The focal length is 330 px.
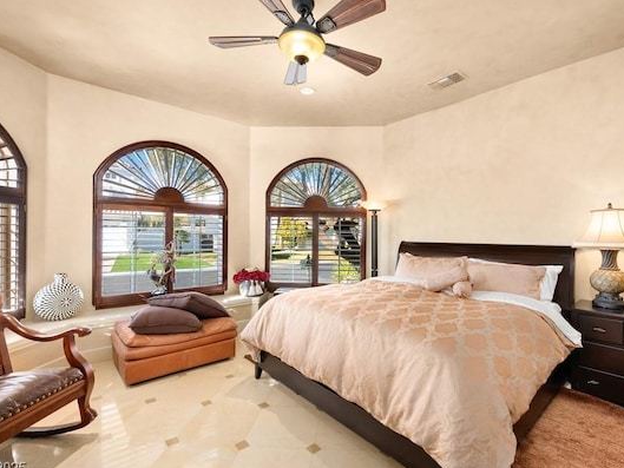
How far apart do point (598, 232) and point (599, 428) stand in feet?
4.88

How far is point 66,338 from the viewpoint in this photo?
8.11 ft

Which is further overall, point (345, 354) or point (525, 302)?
point (525, 302)

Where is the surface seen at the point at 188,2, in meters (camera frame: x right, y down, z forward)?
(-0.87, -1.64, 2.40)

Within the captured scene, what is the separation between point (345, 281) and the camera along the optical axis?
4.90m

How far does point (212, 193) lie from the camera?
15.8 feet

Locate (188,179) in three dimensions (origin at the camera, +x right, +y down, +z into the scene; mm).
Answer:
(-1649, -736, 4592)

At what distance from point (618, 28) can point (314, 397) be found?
3770 mm

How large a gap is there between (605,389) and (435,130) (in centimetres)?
323

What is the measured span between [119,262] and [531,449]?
4.37 metres

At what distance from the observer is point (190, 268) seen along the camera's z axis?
4.60 meters

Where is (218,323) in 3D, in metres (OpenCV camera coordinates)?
(-0.97, 0.95, 3.61)

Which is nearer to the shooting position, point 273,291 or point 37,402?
point 37,402

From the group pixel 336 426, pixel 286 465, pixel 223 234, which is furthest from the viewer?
pixel 223 234

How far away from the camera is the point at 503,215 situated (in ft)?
11.6

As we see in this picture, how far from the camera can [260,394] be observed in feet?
9.55

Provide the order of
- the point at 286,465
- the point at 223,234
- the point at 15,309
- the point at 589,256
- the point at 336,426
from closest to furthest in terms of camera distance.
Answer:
the point at 286,465 < the point at 336,426 < the point at 589,256 < the point at 15,309 < the point at 223,234

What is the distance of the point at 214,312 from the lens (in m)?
3.69

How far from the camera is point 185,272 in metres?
4.55

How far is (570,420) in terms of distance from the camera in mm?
2321

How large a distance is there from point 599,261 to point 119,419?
167 inches

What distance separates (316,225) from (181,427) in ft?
10.2

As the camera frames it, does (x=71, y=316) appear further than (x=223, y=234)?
No
